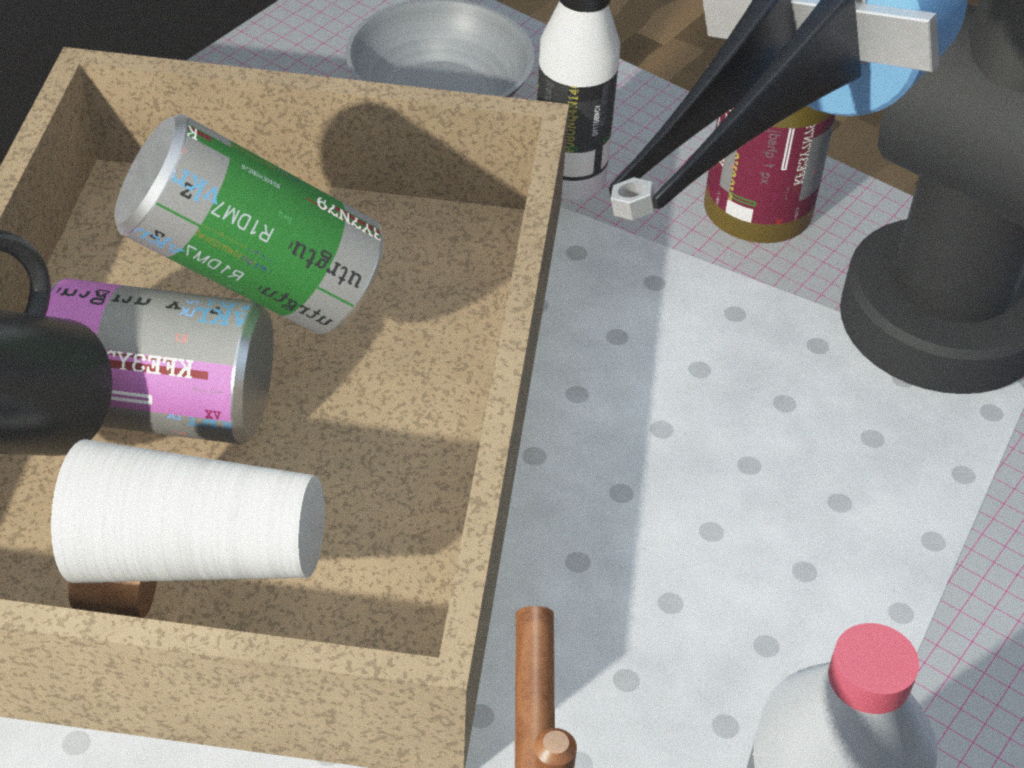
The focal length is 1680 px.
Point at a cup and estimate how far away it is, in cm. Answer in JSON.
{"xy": [181, 518], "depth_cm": 73.1}
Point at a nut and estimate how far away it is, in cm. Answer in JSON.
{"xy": [632, 198], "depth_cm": 52.9}
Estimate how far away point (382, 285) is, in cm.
96.5
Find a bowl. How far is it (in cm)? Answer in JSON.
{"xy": [442, 48], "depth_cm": 111.3}
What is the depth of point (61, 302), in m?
0.84
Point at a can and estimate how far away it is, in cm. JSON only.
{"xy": [249, 225], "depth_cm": 81.0}
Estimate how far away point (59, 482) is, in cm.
73.7
